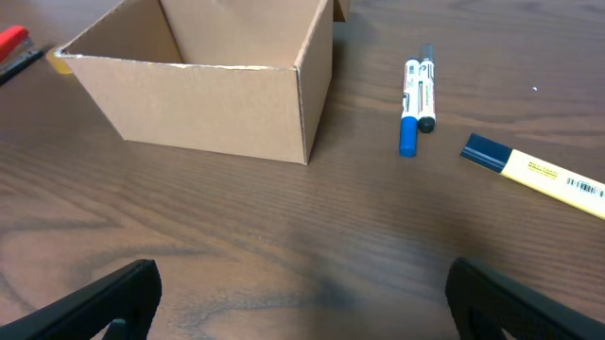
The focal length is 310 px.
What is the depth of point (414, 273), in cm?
20.7
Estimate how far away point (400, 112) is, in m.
0.31
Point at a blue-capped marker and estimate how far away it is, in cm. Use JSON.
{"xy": [408, 132], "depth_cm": 27.0}
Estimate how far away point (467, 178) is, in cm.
25.2
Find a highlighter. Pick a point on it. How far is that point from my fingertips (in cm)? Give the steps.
Where the fingertips would meet: at (299, 281), depth: about 9.5 cm
Highlighter: at (565, 185), depth: about 22.6 cm
Forward = object depth - fingertip depth = 22.6 - 9.5 = 13.1 cm
Right of the fingertips: about 19.9 cm
Down from the fingertips: about -2.2 cm
Straight-line distance = sqrt(forward^2 + right^2 + down^2) = sqrt(13.1^2 + 19.9^2 + (-2.2)^2) = 23.9 cm
